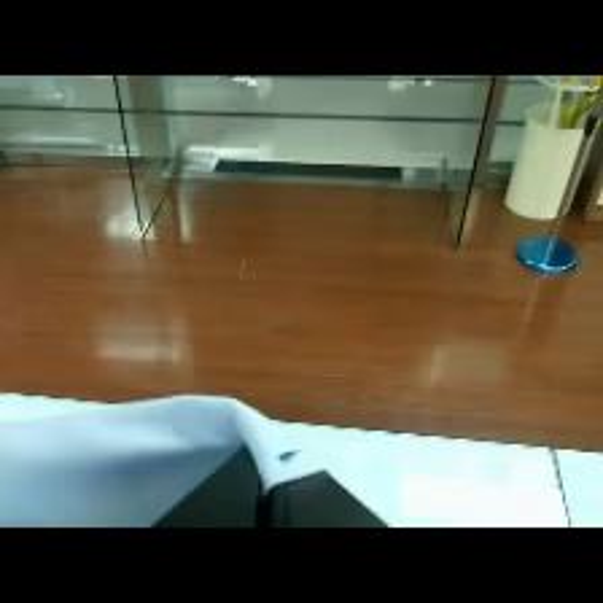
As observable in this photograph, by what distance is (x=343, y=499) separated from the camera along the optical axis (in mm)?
149

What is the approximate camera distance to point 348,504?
146mm

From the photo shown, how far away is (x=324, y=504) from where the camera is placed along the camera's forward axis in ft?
0.47

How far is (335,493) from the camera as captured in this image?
15.3 centimetres

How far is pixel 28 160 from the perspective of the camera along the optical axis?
4.684 ft

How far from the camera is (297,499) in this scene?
0.488 ft

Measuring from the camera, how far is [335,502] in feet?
0.48
